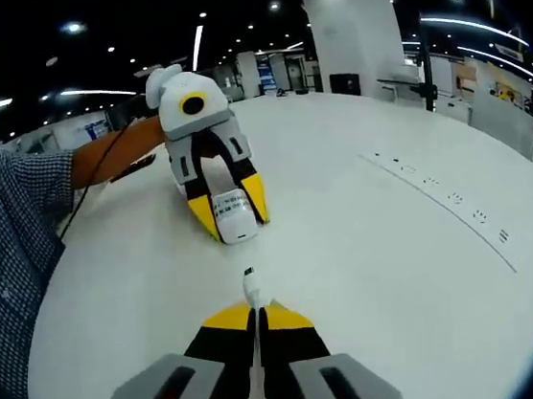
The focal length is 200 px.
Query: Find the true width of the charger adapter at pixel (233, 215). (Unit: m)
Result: approx. 0.036 m
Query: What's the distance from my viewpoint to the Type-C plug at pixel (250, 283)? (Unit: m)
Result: approx. 0.143 m
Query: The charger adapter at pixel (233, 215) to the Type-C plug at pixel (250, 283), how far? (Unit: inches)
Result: approx. 2.5 in
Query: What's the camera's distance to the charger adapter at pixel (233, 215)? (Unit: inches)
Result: approx. 7.1 in
